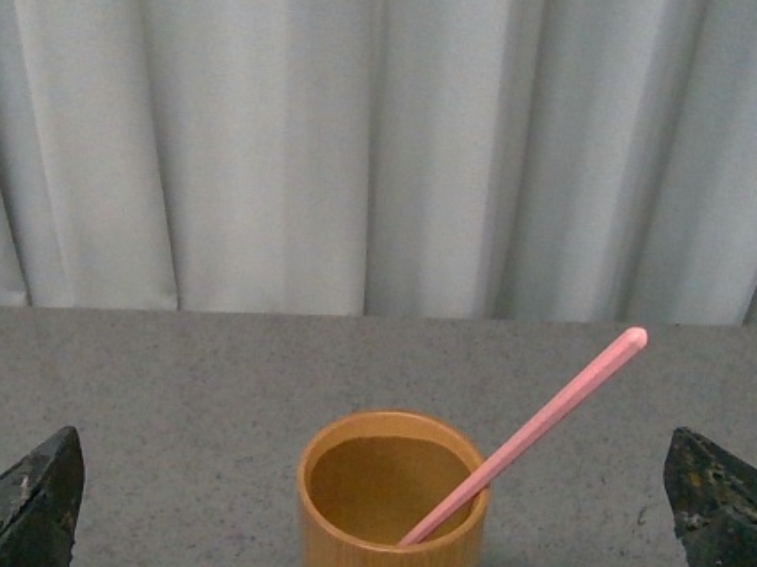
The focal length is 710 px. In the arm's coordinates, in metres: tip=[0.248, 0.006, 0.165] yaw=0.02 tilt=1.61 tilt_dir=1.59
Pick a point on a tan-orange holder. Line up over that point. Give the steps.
Tan-orange holder: at (388, 564)
Where the gripper would land: below the image
Offset right in the image ≈ 0.020 m
Offset up in the image ≈ 0.117 m
Image right, in the arm's axes = (cos(yaw), sin(yaw)) = (cos(0.02), sin(0.02)) = (1.000, 0.020)
Image up, in the arm's axes = (-sin(yaw), cos(yaw)) = (-0.020, 1.000)
Move = offset right * image right + offset up * image up = 0.020 * (1.000, 0.020) + 0.117 * (-0.020, 1.000) = (0.018, 0.117) m
Goal = tip + move = (0.248, 0.006) + (0.018, 0.117) = (0.266, 0.123) m
Length of the move = sqrt(0.018^2 + 0.117^2) = 0.118 m
Lined up to begin with (within 0.02 m)? 0.118 >= 0.02, so no
